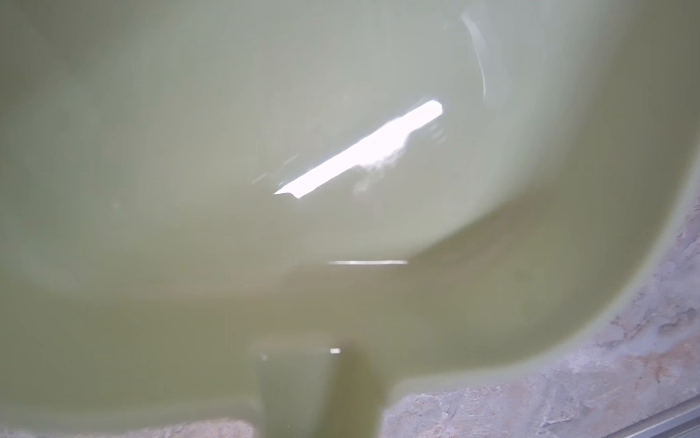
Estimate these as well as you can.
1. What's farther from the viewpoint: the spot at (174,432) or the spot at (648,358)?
the spot at (648,358)
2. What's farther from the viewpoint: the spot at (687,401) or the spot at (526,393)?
the spot at (687,401)
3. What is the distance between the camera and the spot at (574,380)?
222 mm
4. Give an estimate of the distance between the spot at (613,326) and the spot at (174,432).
261 mm
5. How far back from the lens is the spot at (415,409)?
197 mm
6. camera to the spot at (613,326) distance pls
220 mm
